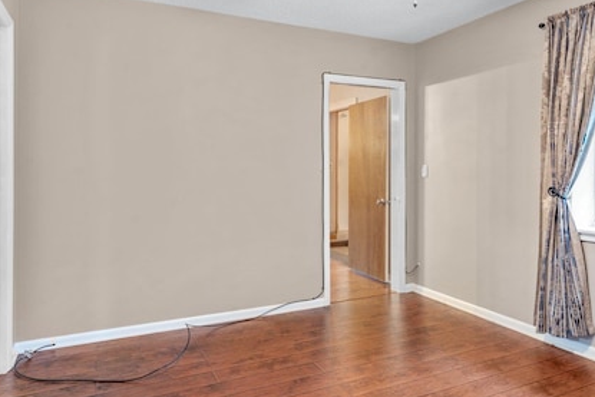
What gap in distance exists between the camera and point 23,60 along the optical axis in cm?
308

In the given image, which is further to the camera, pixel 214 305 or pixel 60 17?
pixel 214 305

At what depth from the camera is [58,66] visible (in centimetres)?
317

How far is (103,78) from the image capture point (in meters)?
3.29

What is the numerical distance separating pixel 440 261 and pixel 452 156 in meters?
1.00

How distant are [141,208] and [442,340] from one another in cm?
246

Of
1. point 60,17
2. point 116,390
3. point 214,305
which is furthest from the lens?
point 214,305

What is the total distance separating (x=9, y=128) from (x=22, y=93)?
1.06ft

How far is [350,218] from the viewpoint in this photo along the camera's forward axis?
5525mm

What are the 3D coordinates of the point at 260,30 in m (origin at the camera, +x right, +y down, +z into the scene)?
(-0.31, -1.44, 3.74)

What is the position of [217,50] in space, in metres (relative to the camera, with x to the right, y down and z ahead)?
(-0.65, -1.22, 3.61)

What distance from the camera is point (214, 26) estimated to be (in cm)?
359

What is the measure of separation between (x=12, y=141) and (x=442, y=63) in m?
3.50

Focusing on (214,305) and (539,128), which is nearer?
(539,128)

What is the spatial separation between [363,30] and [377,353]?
277 cm

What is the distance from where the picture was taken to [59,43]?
10.4 feet

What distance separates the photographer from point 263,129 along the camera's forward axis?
12.5 feet

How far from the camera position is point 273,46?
150 inches

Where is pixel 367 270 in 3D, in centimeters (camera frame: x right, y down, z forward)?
(83, 82, 512)

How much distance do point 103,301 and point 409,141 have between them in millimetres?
3076

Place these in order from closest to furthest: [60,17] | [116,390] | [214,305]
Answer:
[116,390] < [60,17] < [214,305]

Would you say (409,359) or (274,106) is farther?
(274,106)

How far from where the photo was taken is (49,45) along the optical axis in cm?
314
